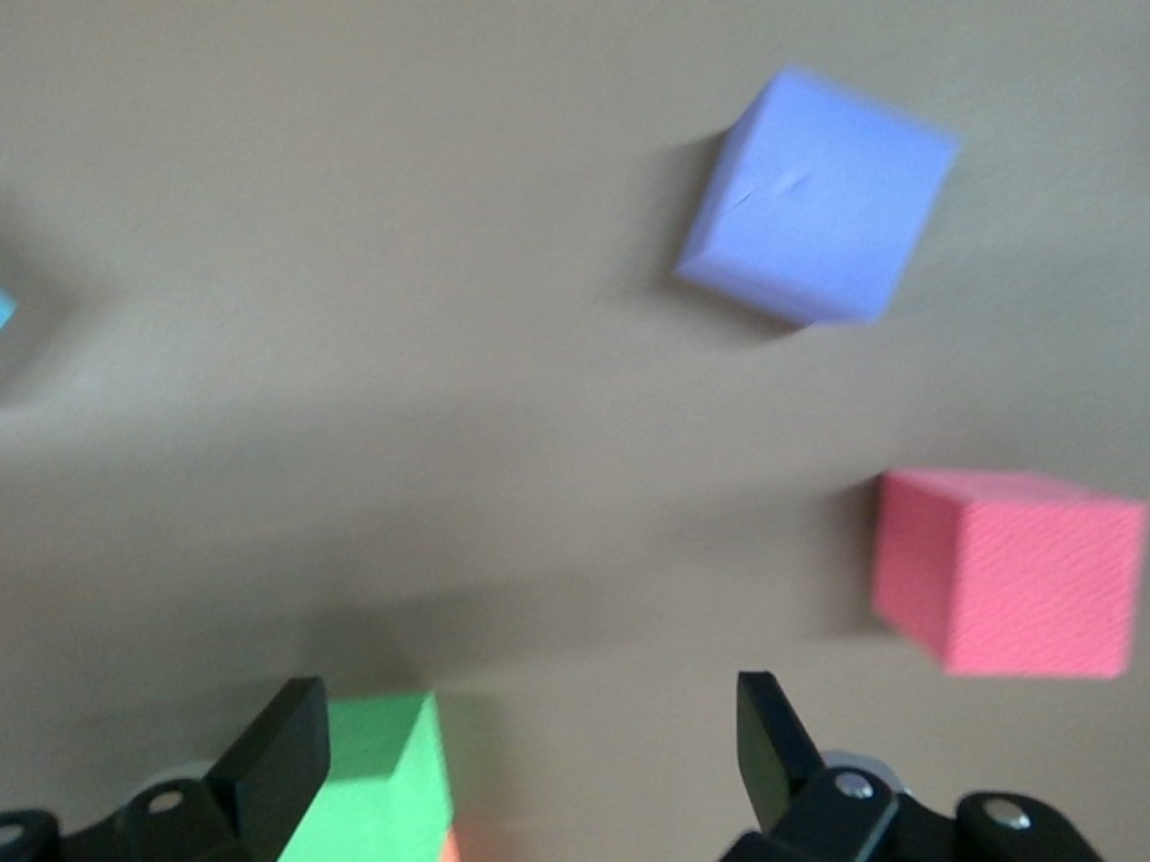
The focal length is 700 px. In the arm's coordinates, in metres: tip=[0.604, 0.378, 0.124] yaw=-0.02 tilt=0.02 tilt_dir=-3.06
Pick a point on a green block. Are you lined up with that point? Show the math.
Green block: at (381, 809)
Going straight down, the gripper lands at: (554, 542)
Offset right in the picture ≈ -0.058 m
Offset up in the picture ≈ -0.075 m
Picture right, in the arm's axes = (cos(yaw), sin(yaw)) = (cos(-0.02), sin(-0.02)) = (1.000, -0.020)
Picture up, in the arm's axes = (-sin(yaw), cos(yaw)) = (0.020, 1.000)
Move = offset right · picture right + offset up · picture up = -0.058 · (1.000, -0.020) + (-0.075) · (0.020, 1.000) = (-0.060, -0.074) m
Target = tip + move = (0.604, 0.378) + (-0.060, -0.074) = (0.544, 0.304) m
Distance to move = √((-0.060)² + (-0.074)²) = 0.095 m
Lined up (within 0.02 m)? 0.095 ≥ 0.02, so no
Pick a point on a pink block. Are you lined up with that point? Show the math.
Pink block: at (1003, 570)
Going straight down, the gripper lands at: (554, 542)
Offset right in the picture ≈ 0.154 m
Offset up in the picture ≈ 0.003 m
Picture right, in the arm's axes = (cos(yaw), sin(yaw)) = (cos(-0.02), sin(-0.02)) = (1.000, -0.020)
Picture up, in the arm's axes = (-sin(yaw), cos(yaw)) = (0.020, 1.000)
Move = offset right · picture right + offset up · picture up = 0.154 · (1.000, -0.020) + 0.003 · (0.020, 1.000) = (0.154, 0.000) m
Target = tip + move = (0.604, 0.378) + (0.154, 0.000) = (0.758, 0.378) m
Distance to move = √(0.154² + 0.000²) = 0.154 m
Lined up (within 0.02 m)? 0.154 ≥ 0.02, so no
